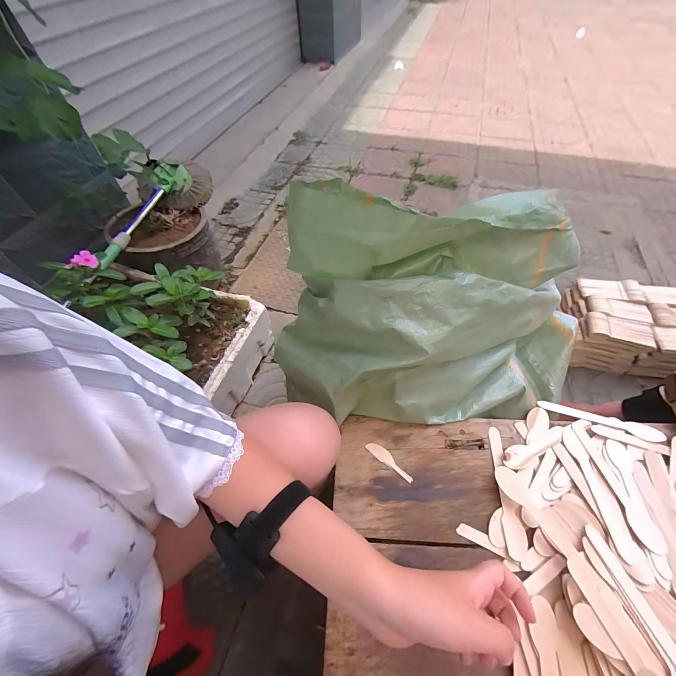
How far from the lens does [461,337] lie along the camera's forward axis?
0.37 m

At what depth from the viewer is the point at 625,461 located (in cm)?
40.7

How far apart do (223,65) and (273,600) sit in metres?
2.34

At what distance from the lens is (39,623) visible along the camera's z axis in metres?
0.17

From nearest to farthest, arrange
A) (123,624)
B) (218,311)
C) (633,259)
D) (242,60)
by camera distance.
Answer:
(123,624) → (218,311) → (633,259) → (242,60)

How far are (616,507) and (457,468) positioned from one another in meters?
0.18

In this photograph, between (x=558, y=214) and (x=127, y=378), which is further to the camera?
(x=558, y=214)

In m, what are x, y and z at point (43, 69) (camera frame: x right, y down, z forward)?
(-0.640, -0.583, 0.667)

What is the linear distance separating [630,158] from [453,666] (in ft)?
8.07

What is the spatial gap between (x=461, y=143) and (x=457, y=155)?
135 mm

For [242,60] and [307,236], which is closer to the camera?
[307,236]

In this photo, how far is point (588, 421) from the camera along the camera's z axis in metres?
0.45

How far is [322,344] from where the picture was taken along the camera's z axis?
481 mm

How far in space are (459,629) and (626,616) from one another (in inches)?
8.75

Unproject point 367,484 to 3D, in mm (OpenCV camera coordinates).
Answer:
(40, 196, 411)

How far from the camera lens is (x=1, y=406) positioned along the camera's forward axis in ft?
0.54

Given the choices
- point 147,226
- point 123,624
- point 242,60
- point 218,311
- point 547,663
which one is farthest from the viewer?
point 242,60

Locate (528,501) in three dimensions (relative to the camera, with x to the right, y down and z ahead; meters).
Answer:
(0.233, 0.201, 0.376)

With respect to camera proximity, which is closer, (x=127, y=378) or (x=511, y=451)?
(x=127, y=378)

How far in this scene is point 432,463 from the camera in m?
0.42

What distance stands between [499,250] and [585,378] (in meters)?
0.78

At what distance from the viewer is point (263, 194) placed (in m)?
1.58

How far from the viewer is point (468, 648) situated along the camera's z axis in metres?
0.21
